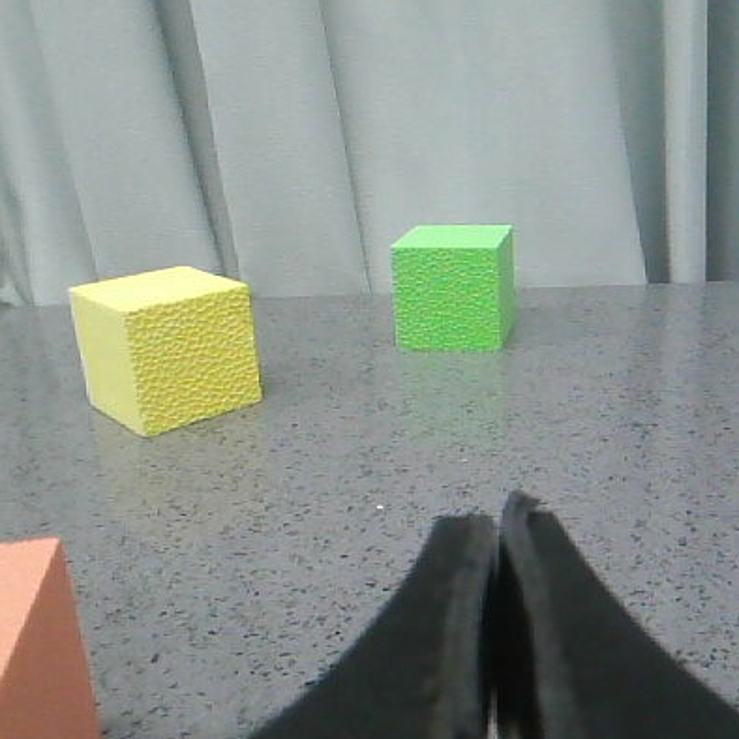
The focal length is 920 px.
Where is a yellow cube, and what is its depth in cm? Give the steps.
Pixel: (165, 336)
Endpoints: (84, 366), (253, 334)
Span in the image = sqrt((253 - 84)**2 + (366 - 334)**2) = 172 px
Real span ~ 8.3 cm
Distance from the camera = focal length * real span / span in the image = 920 * 8.3 / 172 = 44.4 cm
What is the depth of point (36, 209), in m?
0.628
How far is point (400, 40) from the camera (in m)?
0.607
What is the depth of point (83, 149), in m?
0.607
